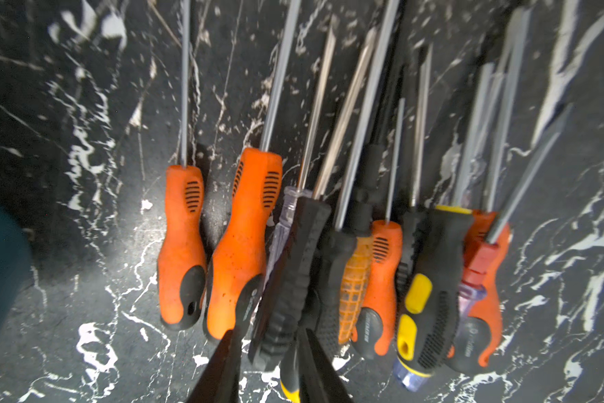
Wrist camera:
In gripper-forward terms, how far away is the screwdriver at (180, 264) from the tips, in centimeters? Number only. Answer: 3
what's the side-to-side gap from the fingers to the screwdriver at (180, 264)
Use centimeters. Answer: left 5
